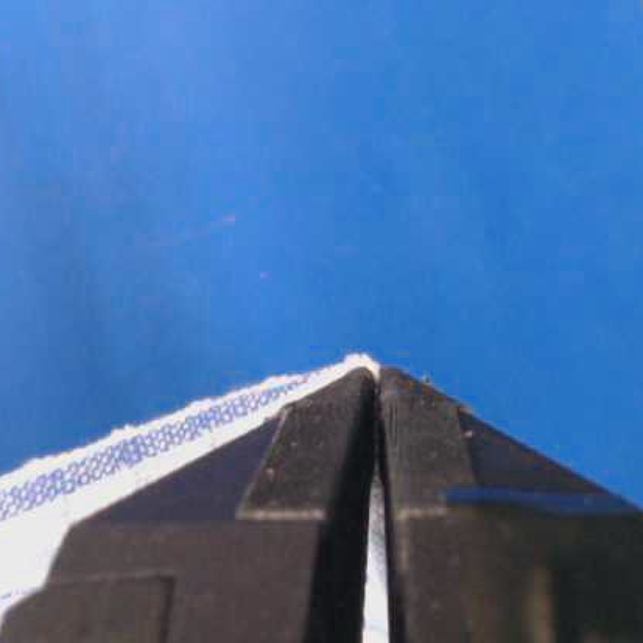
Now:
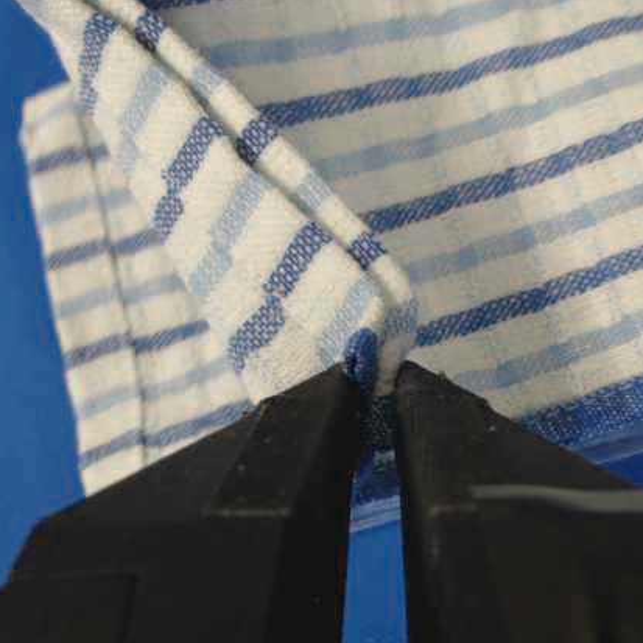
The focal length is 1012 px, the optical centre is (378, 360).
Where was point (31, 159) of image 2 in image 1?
out of view
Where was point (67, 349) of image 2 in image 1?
out of view
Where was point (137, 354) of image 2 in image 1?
out of view
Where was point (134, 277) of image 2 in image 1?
out of view
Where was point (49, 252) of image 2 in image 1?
out of view
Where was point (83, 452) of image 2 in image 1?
out of view
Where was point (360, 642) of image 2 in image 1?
out of view
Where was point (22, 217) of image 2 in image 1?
out of view
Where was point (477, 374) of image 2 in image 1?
out of view
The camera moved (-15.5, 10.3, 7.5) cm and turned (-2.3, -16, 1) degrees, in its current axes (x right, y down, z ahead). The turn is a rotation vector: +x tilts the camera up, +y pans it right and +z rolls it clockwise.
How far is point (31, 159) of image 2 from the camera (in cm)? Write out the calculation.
Same point in image 1: out of view, so can't triangulate
Estimated depth ≈ 26.2 cm
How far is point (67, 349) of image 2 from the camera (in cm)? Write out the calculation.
Same point in image 1: out of view, so can't triangulate
Estimated depth ≈ 24.4 cm
